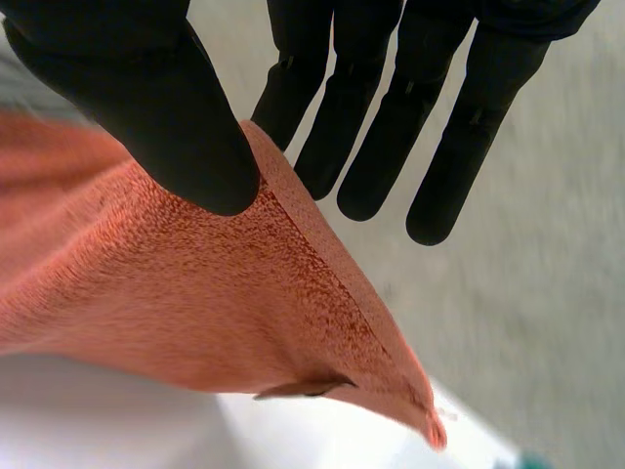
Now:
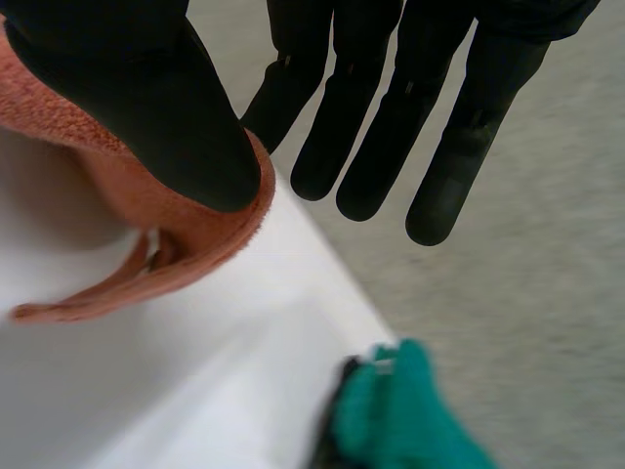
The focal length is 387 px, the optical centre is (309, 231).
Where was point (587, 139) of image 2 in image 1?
out of view
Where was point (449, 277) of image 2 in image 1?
[548, 367]
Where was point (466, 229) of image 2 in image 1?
[545, 315]
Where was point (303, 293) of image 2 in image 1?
[405, 430]
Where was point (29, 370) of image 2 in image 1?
out of view
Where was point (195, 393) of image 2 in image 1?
out of view
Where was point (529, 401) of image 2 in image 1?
out of view
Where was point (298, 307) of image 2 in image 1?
[405, 448]
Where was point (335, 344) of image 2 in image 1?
out of view
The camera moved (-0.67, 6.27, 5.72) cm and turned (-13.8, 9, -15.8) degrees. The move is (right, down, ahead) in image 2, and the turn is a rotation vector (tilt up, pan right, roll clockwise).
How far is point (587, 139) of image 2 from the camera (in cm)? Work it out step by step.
Match in image 1: out of view, so can't triangulate
Depth by eye ≈ 51.1 cm
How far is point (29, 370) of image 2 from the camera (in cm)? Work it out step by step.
Match in image 1: out of view, so can't triangulate
Depth by eye ≈ 19.9 cm
